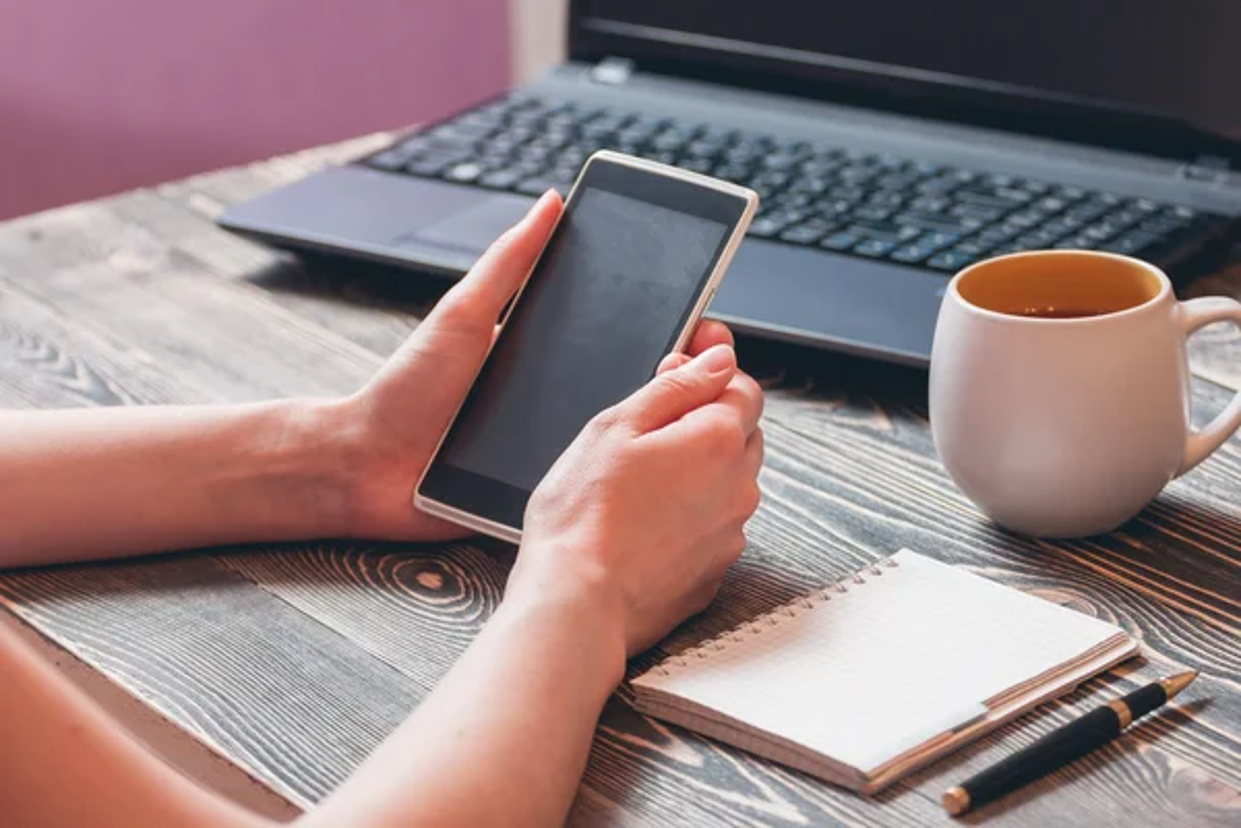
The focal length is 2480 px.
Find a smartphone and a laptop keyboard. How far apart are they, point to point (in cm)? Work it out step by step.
Smartphone: at (584, 330), depth ≈ 76.4 cm
Laptop keyboard: at (799, 183), depth ≈ 96.9 cm
Difference across the image ≈ 10.4 cm
Depth difference = 96.9 − 76.4 = 20.5 cm
Distance = √(difference across the image² + depth difference²) = √(10.4² + 20.5²) = 23.0 cm
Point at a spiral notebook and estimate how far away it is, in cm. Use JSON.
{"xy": [882, 671], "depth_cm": 67.3}
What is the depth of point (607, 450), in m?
0.707
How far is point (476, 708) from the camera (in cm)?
64.8
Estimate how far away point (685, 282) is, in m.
0.753
